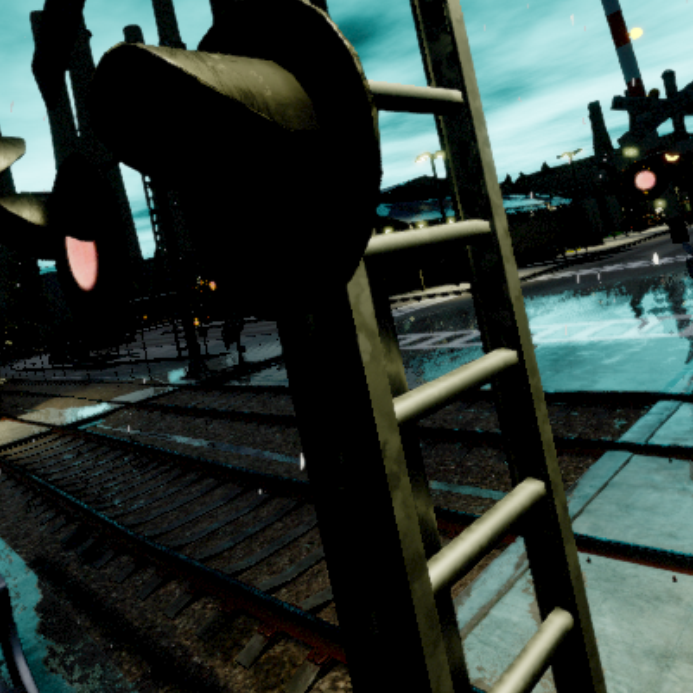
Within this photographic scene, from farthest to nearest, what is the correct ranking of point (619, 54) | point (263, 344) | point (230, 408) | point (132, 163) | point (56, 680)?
point (263, 344), point (230, 408), point (619, 54), point (56, 680), point (132, 163)

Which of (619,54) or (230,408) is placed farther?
(230,408)

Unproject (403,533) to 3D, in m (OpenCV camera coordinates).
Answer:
(0.14, 0.47, 1.52)

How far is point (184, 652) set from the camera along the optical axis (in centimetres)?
550

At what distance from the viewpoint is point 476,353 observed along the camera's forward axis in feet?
55.4

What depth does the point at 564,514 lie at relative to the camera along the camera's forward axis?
6.95 feet

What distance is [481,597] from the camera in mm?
5127

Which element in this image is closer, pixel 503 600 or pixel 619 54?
pixel 503 600

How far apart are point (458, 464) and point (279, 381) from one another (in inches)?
434

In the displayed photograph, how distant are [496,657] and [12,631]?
132 inches

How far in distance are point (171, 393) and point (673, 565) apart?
17.1 m

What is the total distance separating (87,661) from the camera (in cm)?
576

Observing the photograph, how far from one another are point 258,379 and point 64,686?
14.8 metres

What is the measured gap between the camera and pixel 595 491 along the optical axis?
6.56 m

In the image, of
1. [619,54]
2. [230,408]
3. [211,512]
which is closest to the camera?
[211,512]

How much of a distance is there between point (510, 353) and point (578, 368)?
11795 mm

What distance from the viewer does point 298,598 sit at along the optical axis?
592cm

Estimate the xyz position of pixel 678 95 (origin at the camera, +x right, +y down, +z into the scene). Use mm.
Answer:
(5552, -4250, 9183)

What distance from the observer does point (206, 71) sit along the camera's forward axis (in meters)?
0.89

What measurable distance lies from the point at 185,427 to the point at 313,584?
364 inches

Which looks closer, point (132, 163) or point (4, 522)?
point (132, 163)

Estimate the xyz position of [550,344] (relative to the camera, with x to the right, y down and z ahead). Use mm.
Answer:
(5631, -170, 16009)

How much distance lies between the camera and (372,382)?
1.46 m
